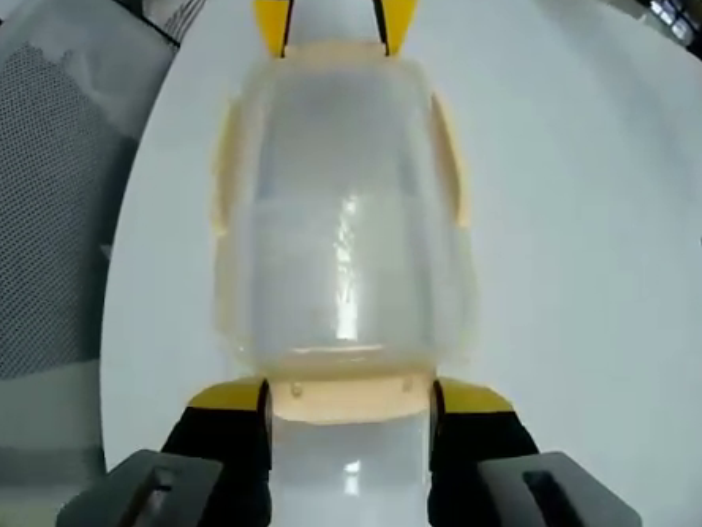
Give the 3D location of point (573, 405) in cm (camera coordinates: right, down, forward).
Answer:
(15.9, 10.6, 18.7)

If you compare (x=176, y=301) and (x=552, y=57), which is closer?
(x=176, y=301)

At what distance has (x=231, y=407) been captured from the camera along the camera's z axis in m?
0.086

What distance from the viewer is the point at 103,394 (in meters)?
0.183

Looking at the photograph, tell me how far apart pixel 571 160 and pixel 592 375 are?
0.183 meters

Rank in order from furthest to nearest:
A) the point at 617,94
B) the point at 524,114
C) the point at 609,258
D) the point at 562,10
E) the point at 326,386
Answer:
1. the point at 562,10
2. the point at 617,94
3. the point at 524,114
4. the point at 609,258
5. the point at 326,386

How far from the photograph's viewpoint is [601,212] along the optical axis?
22.8 centimetres

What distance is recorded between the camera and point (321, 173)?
0.644 feet

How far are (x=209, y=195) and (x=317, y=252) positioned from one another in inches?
4.07

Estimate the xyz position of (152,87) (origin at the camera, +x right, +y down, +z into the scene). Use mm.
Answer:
(-204, -175, 263)

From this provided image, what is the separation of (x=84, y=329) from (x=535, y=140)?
0.416m

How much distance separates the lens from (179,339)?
197mm

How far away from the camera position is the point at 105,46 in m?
0.203

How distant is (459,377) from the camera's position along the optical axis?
19.4cm

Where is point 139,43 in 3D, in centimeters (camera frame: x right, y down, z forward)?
(-21.7, -22.0, 23.6)

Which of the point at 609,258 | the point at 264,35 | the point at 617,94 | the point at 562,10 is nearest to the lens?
the point at 264,35

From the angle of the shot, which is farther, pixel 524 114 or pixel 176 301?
pixel 524 114

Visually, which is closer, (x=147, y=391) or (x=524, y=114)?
(x=147, y=391)

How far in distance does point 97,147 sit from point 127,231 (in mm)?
97

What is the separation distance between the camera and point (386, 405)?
0.399 feet

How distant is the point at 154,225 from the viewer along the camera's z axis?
218 millimetres

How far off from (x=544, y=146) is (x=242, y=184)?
0.811ft

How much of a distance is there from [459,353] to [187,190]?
0.222 meters
